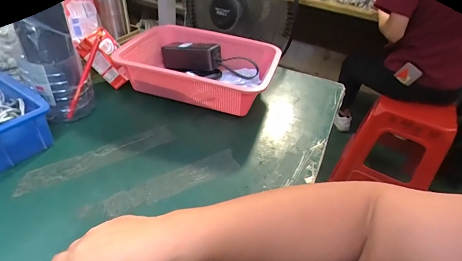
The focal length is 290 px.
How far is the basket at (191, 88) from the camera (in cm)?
61.0
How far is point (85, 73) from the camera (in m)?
0.495
